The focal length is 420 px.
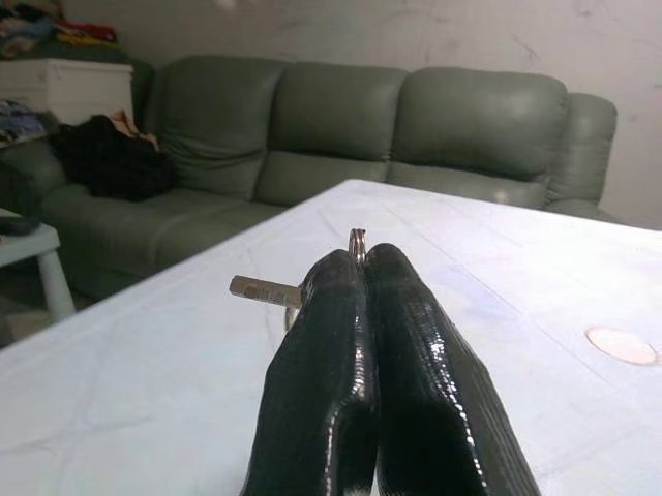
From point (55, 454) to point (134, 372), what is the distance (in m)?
0.060

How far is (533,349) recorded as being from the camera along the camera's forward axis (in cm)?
30.9

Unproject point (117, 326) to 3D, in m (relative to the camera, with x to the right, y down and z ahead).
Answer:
(-0.148, 0.059, 0.292)

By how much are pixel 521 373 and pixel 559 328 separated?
0.276 feet

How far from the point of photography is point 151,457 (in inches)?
7.70

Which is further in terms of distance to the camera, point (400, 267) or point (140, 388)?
point (140, 388)

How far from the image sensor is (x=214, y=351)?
275mm

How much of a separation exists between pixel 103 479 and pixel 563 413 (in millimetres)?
246

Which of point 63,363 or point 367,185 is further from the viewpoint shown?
point 367,185

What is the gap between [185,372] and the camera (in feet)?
0.830

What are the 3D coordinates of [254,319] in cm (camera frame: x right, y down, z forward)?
(-5.6, 5.8, 31.4)

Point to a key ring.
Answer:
[357,243]

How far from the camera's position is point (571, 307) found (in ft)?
1.239

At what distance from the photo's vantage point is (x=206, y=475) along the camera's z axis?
188mm

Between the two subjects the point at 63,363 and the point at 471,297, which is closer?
the point at 63,363

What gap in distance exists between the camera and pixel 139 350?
0.268m

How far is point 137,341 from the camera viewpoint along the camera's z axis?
27.7 centimetres

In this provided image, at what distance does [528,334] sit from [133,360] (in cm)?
28.6
